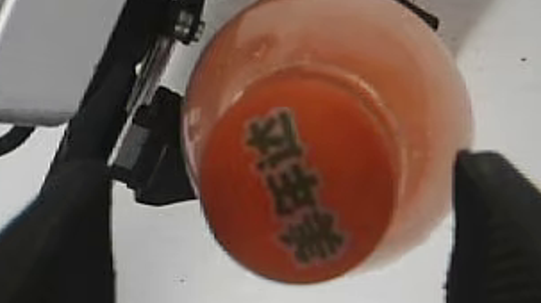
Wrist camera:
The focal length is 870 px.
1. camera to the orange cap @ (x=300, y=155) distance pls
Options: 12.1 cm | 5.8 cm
12.1 cm
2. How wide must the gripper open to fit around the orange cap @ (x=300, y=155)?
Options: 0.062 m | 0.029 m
0.029 m
